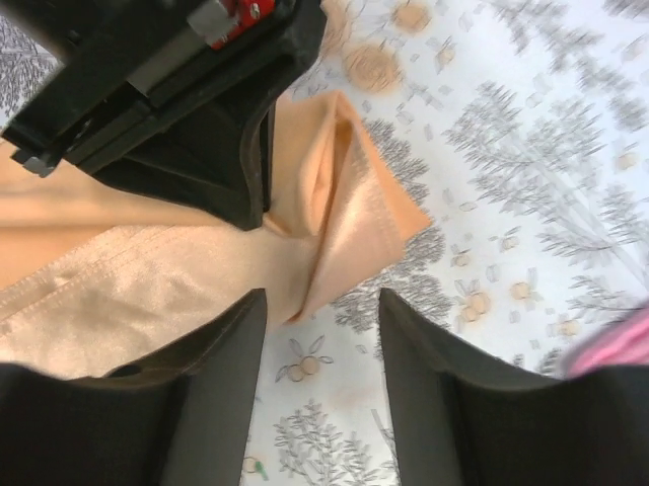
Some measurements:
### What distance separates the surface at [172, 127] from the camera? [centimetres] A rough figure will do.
Approx. 14 cm.

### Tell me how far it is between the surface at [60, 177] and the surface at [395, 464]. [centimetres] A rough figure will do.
Approx. 20 cm.

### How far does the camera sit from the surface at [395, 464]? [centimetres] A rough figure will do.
Approx. 9 cm.

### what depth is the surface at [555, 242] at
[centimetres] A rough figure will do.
Approx. 22 cm.

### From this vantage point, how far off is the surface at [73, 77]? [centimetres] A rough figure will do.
Approx. 10 cm.

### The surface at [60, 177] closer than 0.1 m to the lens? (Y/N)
N.

